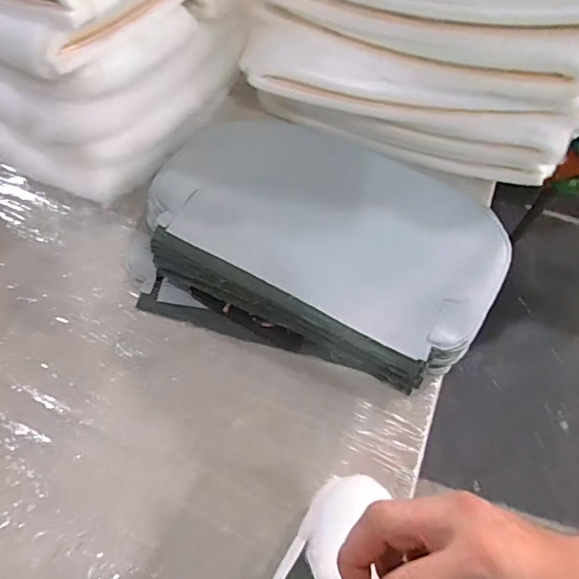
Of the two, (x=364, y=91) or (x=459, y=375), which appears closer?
(x=364, y=91)

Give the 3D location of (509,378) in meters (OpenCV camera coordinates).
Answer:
(0.627, 0.254, 1.416)

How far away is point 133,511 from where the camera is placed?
57.4 centimetres

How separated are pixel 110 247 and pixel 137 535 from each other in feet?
1.250

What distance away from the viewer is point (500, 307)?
1.451 metres

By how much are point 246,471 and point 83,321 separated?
30.4 centimetres

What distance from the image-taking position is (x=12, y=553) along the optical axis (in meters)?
0.548

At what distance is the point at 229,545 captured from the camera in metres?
0.556

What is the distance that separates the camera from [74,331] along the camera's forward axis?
0.683 meters

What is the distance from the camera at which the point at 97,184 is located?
27.96 inches

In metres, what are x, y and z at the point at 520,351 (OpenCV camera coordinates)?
(0.667, 0.180, 1.438)

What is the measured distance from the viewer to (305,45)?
0.673 m

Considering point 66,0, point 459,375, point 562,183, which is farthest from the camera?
point 459,375

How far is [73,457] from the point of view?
599 millimetres

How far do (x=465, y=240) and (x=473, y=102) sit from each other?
7.17 inches

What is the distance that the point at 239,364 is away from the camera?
64.2 centimetres

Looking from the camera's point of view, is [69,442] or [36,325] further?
[36,325]

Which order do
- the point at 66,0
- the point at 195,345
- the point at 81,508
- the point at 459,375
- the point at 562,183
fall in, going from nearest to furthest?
the point at 66,0 → the point at 81,508 → the point at 195,345 → the point at 562,183 → the point at 459,375

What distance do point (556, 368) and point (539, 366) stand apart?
0.049 metres

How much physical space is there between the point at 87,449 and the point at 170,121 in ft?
1.547

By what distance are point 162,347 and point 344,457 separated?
0.895 ft

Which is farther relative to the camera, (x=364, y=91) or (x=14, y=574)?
(x=364, y=91)

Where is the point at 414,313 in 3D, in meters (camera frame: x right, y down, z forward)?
(0.156, 0.030, 0.620)
